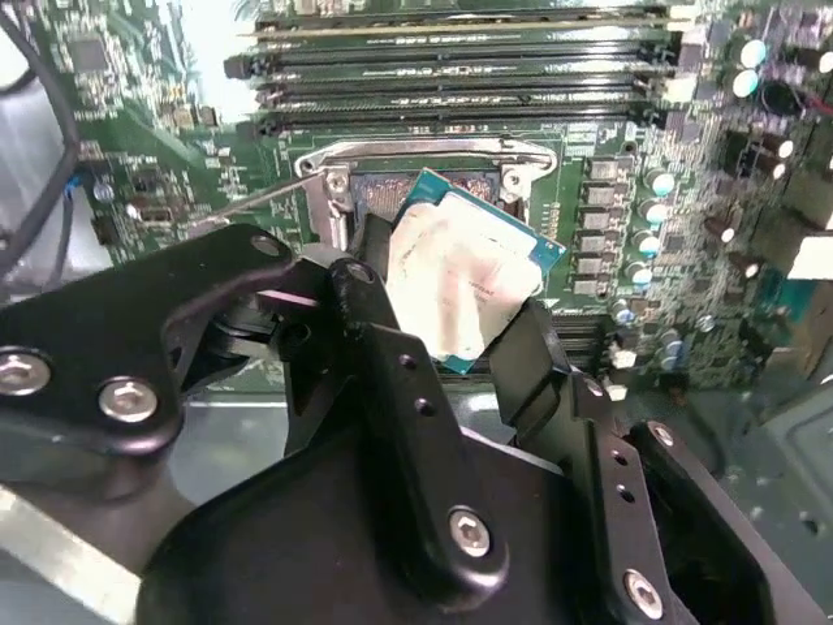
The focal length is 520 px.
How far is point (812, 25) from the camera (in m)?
0.174
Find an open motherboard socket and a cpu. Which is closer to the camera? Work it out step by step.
Open motherboard socket: at (389, 192), depth: about 20.6 cm
Cpu: at (469, 280), depth: about 14.9 cm
Depths: 14.9 < 20.6
Answer: cpu
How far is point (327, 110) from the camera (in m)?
0.194
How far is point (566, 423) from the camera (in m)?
0.111
